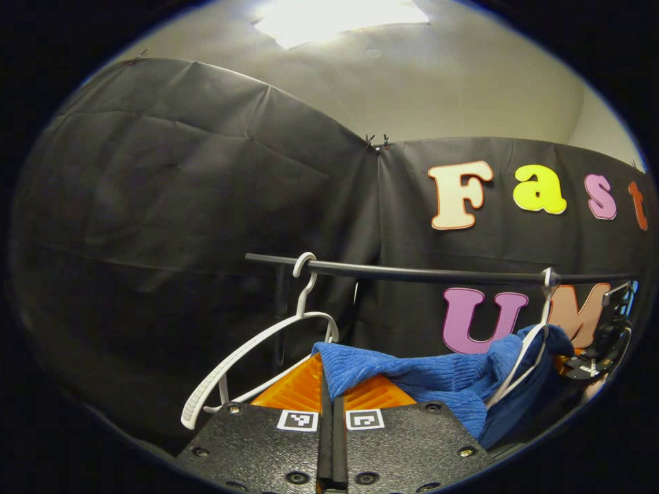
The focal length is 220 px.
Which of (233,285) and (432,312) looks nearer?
(233,285)

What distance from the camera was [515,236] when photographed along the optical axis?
0.562 m

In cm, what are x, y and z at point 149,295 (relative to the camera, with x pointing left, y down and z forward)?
(36.3, 10.8, 32.2)

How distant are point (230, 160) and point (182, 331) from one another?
46.9 cm

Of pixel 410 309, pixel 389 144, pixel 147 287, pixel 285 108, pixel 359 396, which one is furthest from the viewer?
pixel 389 144

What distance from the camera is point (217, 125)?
0.442 meters

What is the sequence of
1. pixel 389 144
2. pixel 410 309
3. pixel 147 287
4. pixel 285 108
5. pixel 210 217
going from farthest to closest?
pixel 389 144
pixel 410 309
pixel 285 108
pixel 210 217
pixel 147 287

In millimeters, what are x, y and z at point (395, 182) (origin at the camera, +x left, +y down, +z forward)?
(-311, -349, 975)

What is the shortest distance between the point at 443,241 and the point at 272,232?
0.617 m

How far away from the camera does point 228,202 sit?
473mm

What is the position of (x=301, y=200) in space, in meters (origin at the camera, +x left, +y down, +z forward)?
(0.087, -0.166, 0.664)

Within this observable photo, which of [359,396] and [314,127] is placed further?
[314,127]

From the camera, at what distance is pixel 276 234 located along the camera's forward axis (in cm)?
58.7

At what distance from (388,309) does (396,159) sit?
0.814m

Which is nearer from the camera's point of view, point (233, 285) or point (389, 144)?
point (233, 285)

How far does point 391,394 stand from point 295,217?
60.3cm

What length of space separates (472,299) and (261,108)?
1.013 m

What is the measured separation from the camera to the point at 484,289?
24.00 inches

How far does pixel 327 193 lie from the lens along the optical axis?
766 mm

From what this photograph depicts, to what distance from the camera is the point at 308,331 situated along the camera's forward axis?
679 mm

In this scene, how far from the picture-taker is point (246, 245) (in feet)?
1.671

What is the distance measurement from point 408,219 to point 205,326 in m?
0.851

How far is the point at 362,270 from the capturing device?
24.9 cm
